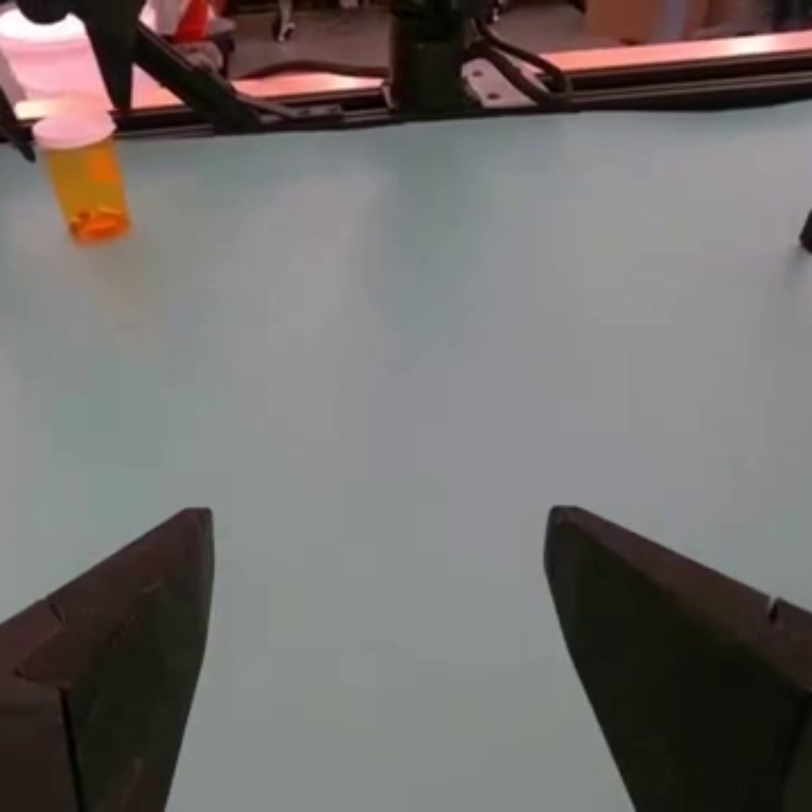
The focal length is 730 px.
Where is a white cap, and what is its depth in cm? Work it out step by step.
Location: (75, 127)
Edge pixels: (37, 137), (111, 119)
Size in pixels = sqrt((111 - 37)**2 + (137 - 119)**2) = 76 px
Physical size ~ 4.2 cm
Distance from the camera = focal length * physical size / size in pixels = 730 * 4.2 / 76 = 40.3 cm
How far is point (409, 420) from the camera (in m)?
0.297
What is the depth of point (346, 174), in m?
0.473
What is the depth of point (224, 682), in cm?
21.5
